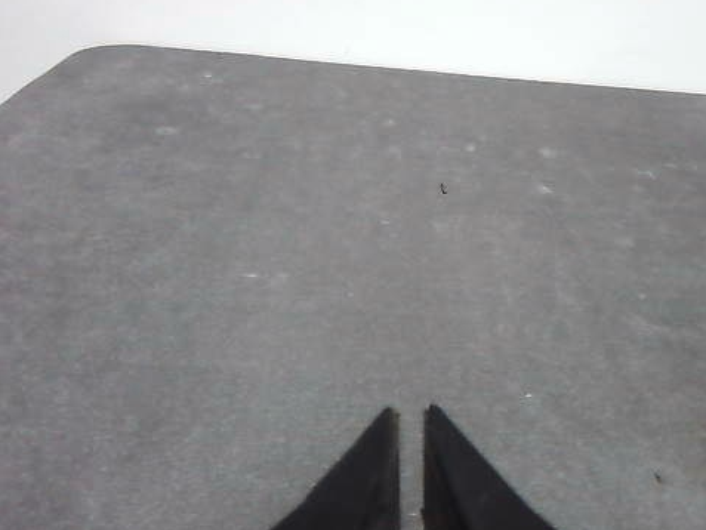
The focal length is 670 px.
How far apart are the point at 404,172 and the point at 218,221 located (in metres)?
0.148

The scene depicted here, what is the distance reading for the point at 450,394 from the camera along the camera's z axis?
11.76 inches

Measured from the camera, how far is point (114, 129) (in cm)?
52.8

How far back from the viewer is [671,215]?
460 millimetres

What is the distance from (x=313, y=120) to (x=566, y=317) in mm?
305

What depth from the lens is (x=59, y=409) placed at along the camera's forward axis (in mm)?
284

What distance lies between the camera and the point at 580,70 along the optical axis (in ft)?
2.316

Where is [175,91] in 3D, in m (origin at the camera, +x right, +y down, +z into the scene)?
(-0.155, -0.153, 0.610)

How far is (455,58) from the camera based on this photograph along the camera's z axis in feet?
2.316

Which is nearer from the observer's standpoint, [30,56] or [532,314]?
[532,314]

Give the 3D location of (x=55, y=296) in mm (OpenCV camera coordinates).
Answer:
(-146, 16, 347)

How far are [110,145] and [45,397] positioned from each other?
26.1cm

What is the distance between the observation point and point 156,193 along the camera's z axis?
1.464ft

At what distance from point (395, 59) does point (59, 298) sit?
47.2cm

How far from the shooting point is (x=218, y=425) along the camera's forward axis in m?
0.278

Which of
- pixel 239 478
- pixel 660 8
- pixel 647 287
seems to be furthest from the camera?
pixel 660 8

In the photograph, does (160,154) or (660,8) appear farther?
(660,8)

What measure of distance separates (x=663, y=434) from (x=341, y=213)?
235mm

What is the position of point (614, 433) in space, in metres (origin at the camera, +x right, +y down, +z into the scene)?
(0.113, 0.073, 0.282)

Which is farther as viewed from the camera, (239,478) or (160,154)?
(160,154)

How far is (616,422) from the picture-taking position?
0.288 m

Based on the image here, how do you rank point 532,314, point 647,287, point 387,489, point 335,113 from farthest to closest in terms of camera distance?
point 335,113
point 647,287
point 532,314
point 387,489

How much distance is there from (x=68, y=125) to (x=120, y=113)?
0.042m
